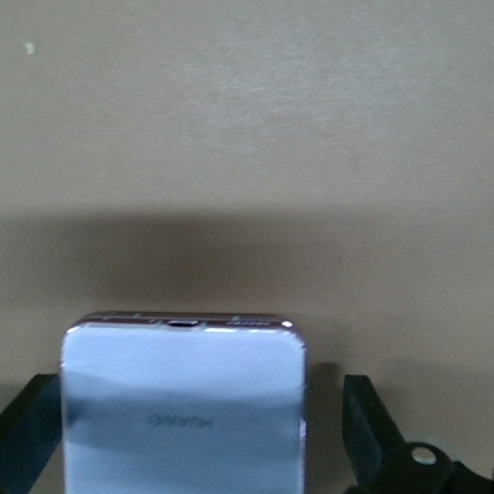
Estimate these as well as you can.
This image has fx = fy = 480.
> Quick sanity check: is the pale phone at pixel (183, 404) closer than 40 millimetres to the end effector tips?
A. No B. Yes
B
